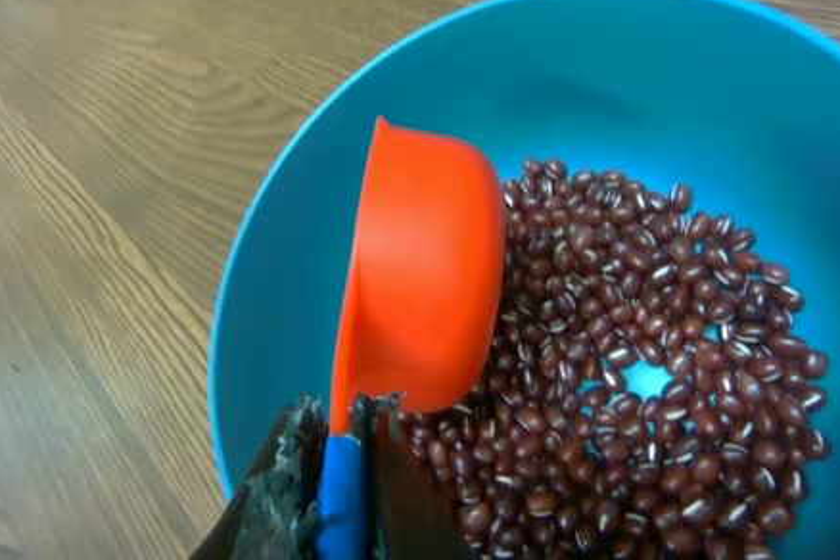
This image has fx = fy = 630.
**What forward advance puts the fingertips level with the bowl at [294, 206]?**
110 mm

**fingers to the beans how far**
109 mm

**sideways move needed to align with the scoop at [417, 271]?**
11 mm to the right

**Tell me whether the bowl sits left of the fingers. (yes/no)**
Yes

**How much approach distance remains between the fingertips and the scoop?**
26 mm

**Would you say the end effector should go up or down, in its camera view, to point directly at the scoop?**
Up

